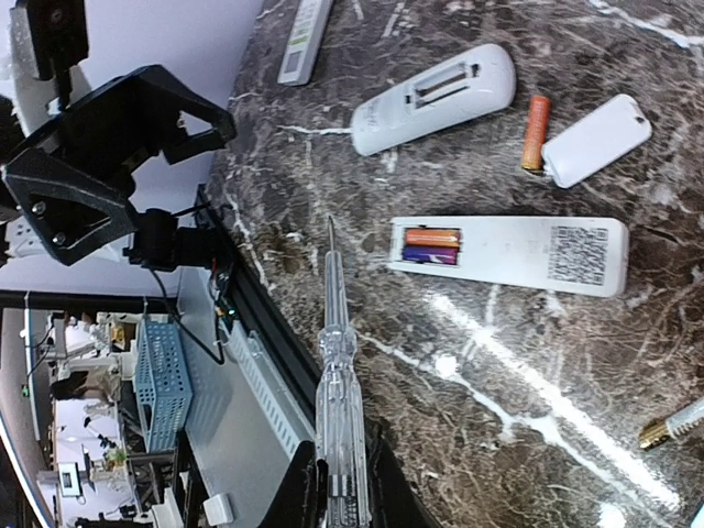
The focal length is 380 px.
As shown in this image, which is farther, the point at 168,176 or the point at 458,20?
the point at 168,176

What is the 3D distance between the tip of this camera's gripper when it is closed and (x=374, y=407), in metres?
0.198

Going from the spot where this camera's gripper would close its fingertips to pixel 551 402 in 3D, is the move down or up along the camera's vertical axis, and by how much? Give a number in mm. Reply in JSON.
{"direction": "down", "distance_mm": 21}

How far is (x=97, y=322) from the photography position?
1106mm

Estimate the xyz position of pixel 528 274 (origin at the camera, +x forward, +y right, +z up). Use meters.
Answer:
(0.167, 0.091, -0.005)

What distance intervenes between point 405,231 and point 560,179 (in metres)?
0.104

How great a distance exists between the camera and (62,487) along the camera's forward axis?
7.332ft

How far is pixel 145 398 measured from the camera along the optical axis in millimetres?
869

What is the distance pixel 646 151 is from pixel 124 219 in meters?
0.241

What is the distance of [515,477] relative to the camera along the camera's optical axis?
0.179 m

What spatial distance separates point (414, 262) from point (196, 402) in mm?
604

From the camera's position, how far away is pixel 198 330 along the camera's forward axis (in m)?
0.660

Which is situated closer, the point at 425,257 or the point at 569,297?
the point at 569,297

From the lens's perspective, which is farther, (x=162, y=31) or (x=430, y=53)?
(x=162, y=31)

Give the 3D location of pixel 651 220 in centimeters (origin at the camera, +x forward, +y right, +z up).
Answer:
(13.4, 14.5, 2.1)

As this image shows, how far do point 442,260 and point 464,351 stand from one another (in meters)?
0.058

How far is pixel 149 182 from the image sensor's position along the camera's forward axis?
674 mm

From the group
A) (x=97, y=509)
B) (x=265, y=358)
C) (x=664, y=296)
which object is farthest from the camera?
(x=97, y=509)

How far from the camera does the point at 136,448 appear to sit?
275.1 centimetres

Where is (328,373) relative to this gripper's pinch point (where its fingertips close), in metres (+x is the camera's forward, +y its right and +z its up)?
(0.014, -0.004, 0.020)

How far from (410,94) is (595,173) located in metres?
0.136

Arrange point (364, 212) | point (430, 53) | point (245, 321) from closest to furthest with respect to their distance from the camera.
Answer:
point (430, 53), point (364, 212), point (245, 321)

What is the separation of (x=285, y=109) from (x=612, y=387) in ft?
1.432

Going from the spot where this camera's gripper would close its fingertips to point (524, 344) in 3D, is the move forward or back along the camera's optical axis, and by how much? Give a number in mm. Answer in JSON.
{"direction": "forward", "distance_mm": 94}

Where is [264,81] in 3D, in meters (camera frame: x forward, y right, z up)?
(0.502, -0.113, 0.268)

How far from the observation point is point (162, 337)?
0.745 metres

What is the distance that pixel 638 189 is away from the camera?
0.139 meters
